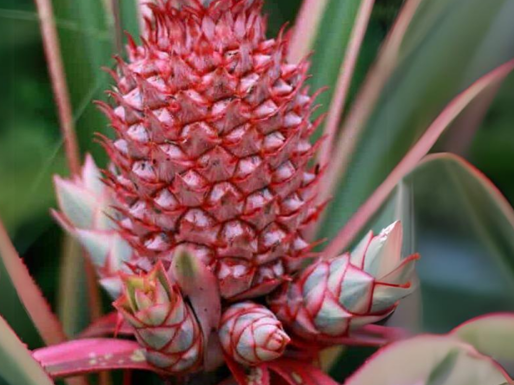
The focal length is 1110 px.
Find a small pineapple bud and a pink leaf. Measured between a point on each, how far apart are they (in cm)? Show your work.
Small pineapple bud: pixel (348, 287), depth ≈ 41.7 cm
Pink leaf: pixel (91, 356), depth ≈ 43.0 cm
Difference in the image plane ≈ 10.2 cm
Depth difference = 43.0 - 41.7 = 1.3 cm
Straight-line distance = √(difference in the image plane² + depth difference²) = √(10.2² + 1.3²) = 10.3 cm
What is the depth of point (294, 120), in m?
0.42
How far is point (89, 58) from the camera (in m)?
0.49
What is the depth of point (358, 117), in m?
0.49
